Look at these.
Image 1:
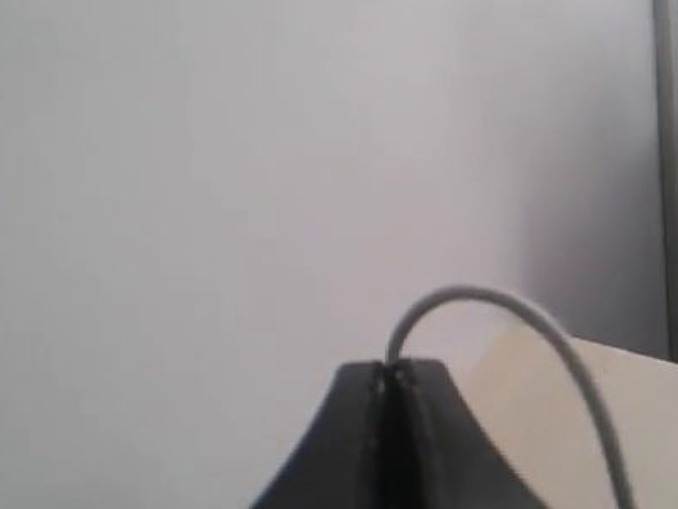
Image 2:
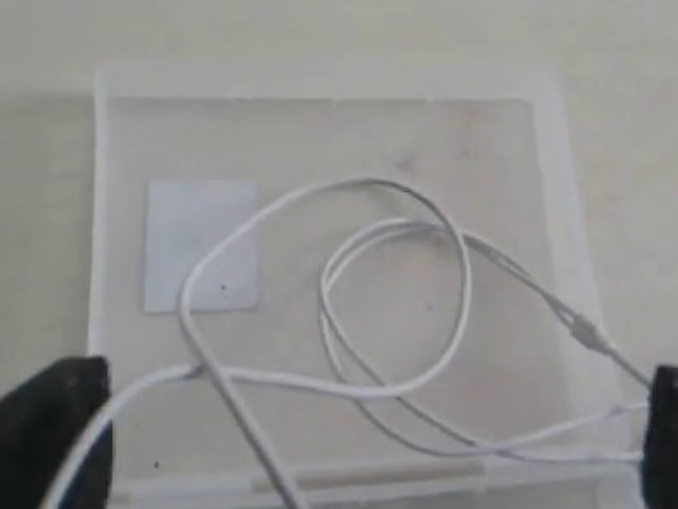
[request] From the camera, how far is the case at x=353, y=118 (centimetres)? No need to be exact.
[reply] ~21 cm
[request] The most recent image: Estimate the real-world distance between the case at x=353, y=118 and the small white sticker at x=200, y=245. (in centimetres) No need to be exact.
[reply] ~5 cm
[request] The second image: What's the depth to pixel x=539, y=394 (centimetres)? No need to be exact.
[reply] ~19 cm
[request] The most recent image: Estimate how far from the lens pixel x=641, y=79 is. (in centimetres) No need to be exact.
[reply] ~22 cm
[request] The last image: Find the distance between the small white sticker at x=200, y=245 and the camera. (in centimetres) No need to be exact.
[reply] ~20 cm
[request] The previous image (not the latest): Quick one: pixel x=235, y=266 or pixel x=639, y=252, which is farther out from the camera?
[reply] Pixel x=639, y=252
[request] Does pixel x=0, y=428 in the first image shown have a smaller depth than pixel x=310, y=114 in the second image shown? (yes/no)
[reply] No
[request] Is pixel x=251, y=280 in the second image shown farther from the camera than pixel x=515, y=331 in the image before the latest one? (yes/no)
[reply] No
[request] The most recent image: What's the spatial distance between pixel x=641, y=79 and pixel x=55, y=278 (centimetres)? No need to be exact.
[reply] ~16 cm
